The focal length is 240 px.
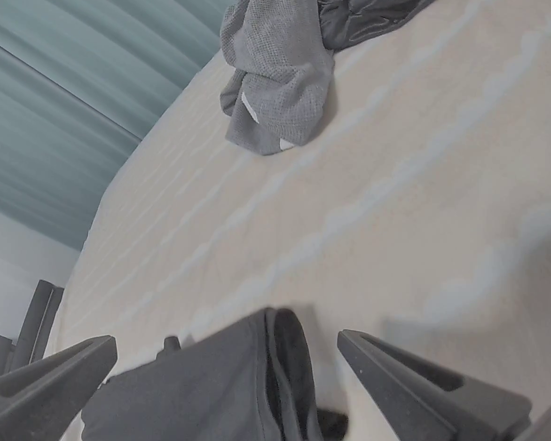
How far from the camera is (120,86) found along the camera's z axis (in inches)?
43.31

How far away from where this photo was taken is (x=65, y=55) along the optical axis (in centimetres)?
86.3

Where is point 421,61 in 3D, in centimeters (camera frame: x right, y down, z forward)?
(12.7, -12.7, 17.1)

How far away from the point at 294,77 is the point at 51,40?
1589 millimetres

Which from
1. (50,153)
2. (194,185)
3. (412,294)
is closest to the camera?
(412,294)

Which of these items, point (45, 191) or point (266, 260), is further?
point (45, 191)

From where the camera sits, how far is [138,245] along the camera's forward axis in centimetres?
38.6

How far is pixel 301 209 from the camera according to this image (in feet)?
0.62

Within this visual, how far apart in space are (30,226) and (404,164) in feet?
9.37

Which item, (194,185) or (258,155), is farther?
(194,185)

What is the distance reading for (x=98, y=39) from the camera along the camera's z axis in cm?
87.9

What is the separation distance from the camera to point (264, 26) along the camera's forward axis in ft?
0.67

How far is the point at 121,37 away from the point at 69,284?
1262 mm

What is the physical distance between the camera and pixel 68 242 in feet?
6.20

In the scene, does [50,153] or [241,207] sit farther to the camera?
[50,153]

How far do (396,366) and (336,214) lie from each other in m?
0.11

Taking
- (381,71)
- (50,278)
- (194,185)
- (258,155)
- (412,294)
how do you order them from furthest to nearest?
1. (50,278)
2. (194,185)
3. (258,155)
4. (381,71)
5. (412,294)

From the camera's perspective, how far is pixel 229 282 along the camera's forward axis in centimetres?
20.0

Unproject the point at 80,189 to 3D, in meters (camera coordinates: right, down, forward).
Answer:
(-1.501, -0.245, 1.501)

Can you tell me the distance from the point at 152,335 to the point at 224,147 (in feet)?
0.86

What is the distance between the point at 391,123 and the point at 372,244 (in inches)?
3.63

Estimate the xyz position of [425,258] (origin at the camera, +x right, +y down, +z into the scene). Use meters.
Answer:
(0.078, 0.019, 0.120)

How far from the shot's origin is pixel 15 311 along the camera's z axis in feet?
4.63
